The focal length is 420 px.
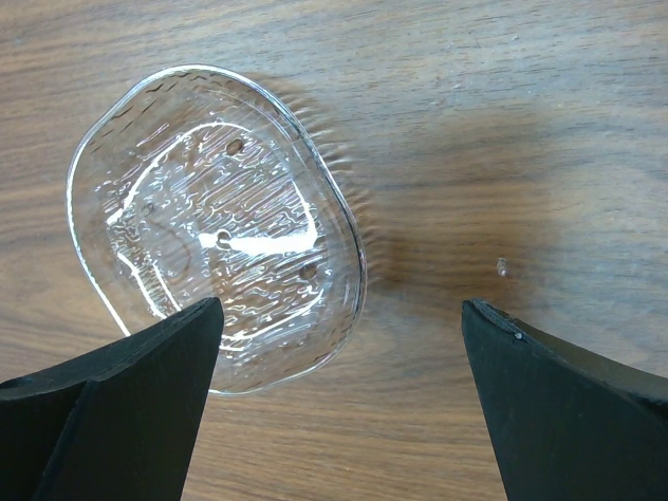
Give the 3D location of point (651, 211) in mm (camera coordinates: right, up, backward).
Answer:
(113, 14, -144)

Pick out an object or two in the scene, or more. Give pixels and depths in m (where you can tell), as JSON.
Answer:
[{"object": "clear glass plate", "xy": [208, 228]}, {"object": "counter", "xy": [525, 123], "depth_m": 0.149}]

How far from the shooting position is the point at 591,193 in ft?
0.49

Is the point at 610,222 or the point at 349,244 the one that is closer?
the point at 610,222

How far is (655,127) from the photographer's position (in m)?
0.14

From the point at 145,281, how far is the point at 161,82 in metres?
0.10

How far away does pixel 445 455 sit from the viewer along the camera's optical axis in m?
0.20

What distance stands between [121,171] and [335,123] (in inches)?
4.65

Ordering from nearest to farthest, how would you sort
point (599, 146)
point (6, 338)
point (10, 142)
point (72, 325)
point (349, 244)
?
point (599, 146)
point (349, 244)
point (10, 142)
point (72, 325)
point (6, 338)

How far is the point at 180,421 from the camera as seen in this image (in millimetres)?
112

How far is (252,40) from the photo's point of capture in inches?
6.81

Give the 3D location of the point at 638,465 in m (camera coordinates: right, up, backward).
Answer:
(0.046, -0.032, -0.060)

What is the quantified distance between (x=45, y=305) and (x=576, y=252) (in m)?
0.30

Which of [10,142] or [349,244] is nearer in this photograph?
[349,244]

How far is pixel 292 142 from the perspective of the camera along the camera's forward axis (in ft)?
0.59

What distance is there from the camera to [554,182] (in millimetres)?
152

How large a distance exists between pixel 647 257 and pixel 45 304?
1.054 feet

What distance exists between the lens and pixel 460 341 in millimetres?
182
